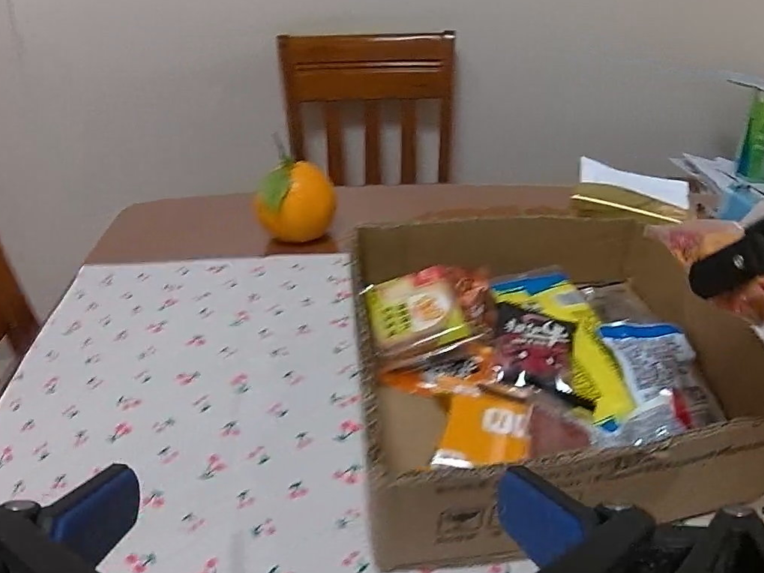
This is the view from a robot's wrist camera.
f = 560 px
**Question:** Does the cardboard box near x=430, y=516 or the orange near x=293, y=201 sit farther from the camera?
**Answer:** the orange

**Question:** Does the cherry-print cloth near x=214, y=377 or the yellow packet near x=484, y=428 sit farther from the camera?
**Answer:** the cherry-print cloth

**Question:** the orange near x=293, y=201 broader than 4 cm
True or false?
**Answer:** true

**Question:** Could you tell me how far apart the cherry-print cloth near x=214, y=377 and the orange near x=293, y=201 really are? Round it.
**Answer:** 20 cm

